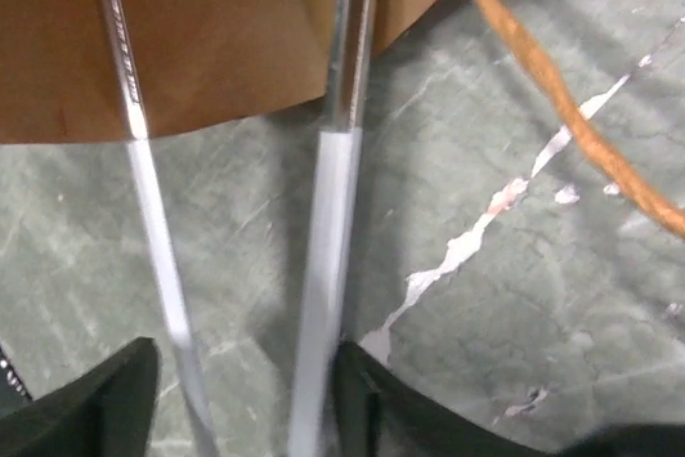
Looking down the gripper's axis, the fingertips are behind the brown paper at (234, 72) by 41 millimeters.
